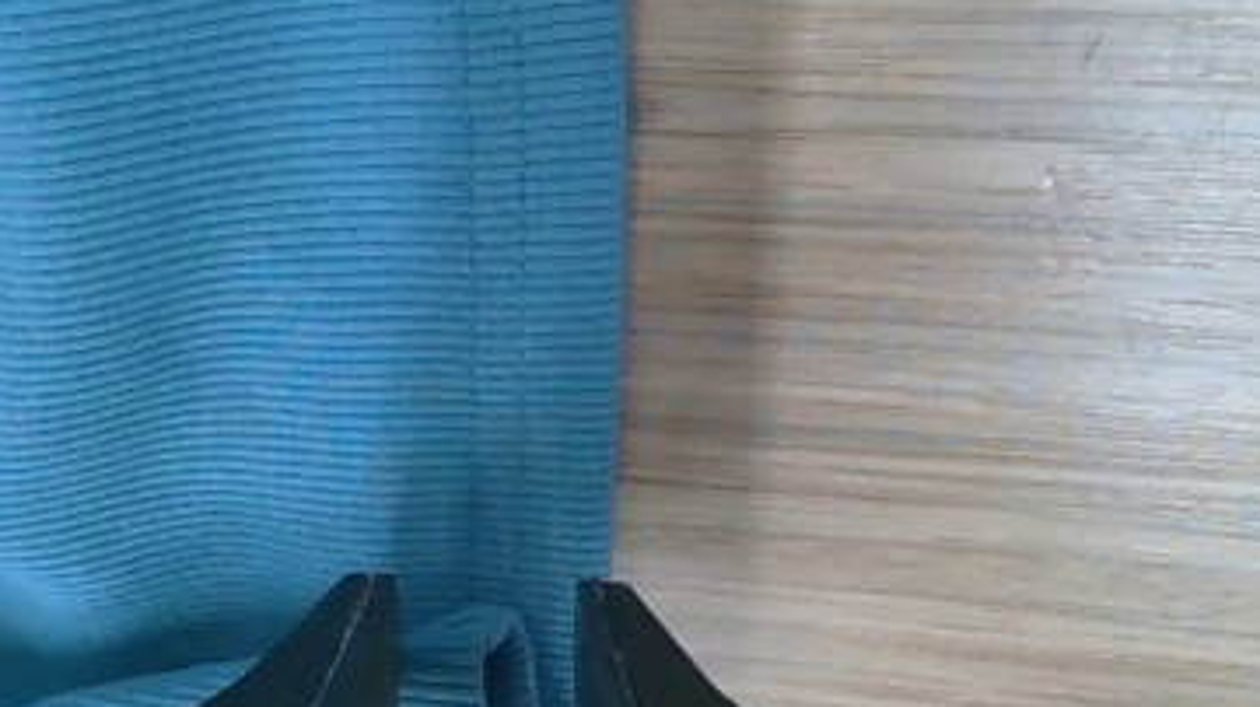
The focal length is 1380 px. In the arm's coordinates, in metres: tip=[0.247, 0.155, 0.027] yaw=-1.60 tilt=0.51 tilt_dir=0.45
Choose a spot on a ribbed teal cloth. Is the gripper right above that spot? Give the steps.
Ribbed teal cloth: pixel (1, 61)
Going straight down, the gripper lands at: (500, 556)
Gap right in the picture: about -0.052 m
Gap up in the picture: about 0.055 m
Picture right, in the arm's axes = (cos(yaw), sin(yaw)) = (cos(-1.60), sin(-1.60)) = (-0.029, -1.000)
Picture up, in the arm's axes = (-sin(yaw), cos(yaw)) = (1.000, -0.029)
Move = gap right * picture right + gap up * picture up = -0.052 * (-0.029, -1.000) + 0.055 * (1.000, -0.029) = (0.057, 0.050) m
Target = tip + move = (0.247, 0.155) + (0.057, 0.050) = (0.304, 0.205) m
Distance to move = sqrt(0.057^2 + 0.050^2) = 0.076 m
Lined up (within 0.02 m)? 0.076 >= 0.02, so no
